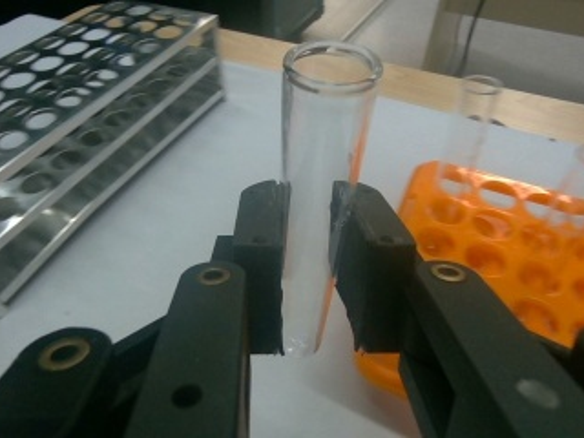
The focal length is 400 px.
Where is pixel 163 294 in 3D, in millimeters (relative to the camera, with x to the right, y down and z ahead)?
(-74, 44, 226)

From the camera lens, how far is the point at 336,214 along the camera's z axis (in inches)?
3.47

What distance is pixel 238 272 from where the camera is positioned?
0.075 metres

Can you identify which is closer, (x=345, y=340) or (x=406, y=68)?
(x=345, y=340)

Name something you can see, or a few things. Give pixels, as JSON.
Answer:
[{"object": "clear glass test tube", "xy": [318, 196]}]

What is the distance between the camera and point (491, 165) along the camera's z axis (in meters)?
0.298

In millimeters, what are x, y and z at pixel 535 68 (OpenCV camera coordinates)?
(1049, -650, 1734)

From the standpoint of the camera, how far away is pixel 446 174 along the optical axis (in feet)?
0.698

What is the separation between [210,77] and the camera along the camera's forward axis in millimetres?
331

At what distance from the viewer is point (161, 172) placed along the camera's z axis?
294mm

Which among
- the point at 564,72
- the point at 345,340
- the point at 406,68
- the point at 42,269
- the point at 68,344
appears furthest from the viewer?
the point at 564,72

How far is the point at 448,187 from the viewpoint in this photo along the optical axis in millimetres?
214

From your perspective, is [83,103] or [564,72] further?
[564,72]

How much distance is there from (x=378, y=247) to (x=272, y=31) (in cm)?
166.9

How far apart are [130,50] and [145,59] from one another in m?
0.019

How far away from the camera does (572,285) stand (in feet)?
0.574

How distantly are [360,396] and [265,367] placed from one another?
0.048 m

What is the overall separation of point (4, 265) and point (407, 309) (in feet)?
0.738
